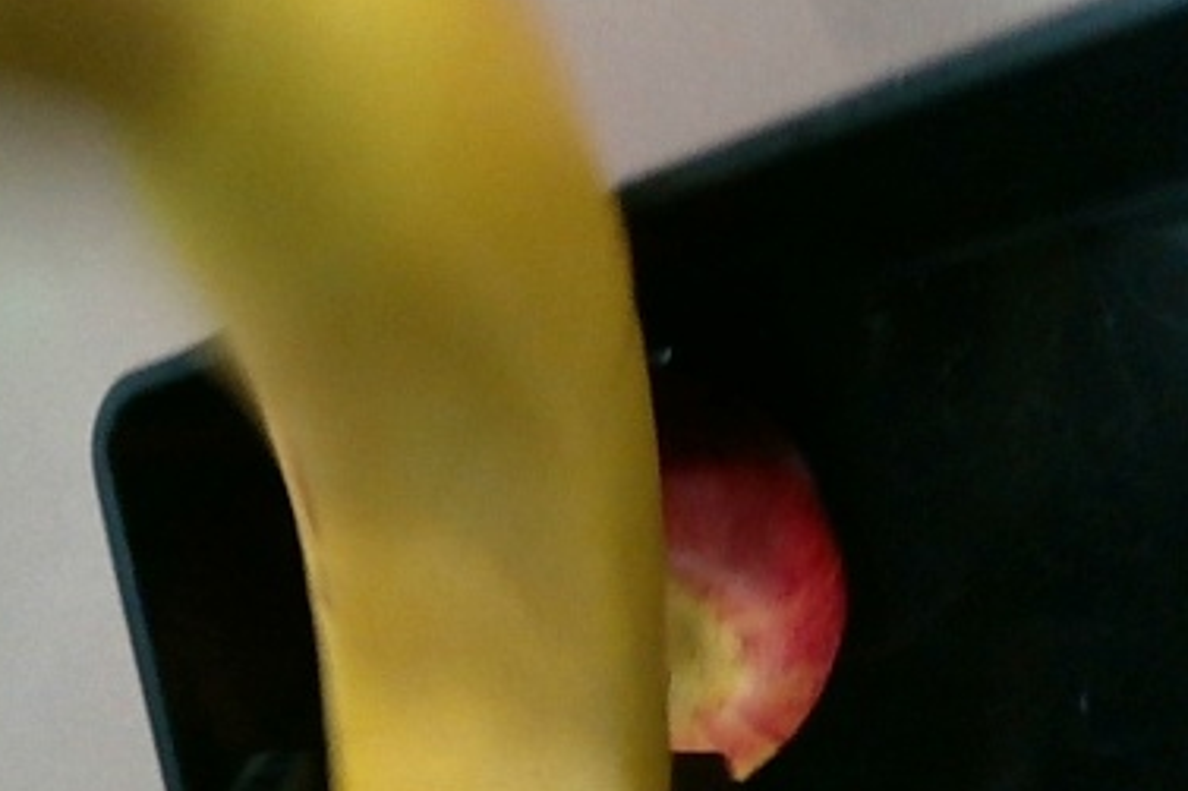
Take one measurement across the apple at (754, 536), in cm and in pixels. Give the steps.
Physical span ≈ 5.7 cm
Endpoints: (749, 410), (765, 762)
Span in the image = √((765 - 749)² + (762 - 410)²) = 352 px
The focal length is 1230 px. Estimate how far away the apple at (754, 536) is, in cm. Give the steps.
Distance from the camera = focal length · physical span / span in the image = 1230 · 5.7 / 352 = 19.9 cm
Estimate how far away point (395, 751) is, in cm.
12.9
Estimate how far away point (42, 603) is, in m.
0.36
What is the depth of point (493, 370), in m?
0.12
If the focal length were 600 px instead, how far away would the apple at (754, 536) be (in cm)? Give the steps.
Distance from the camera = focal length · physical span / span in the image = 600 · 5.7 / 352 = 9.7 cm
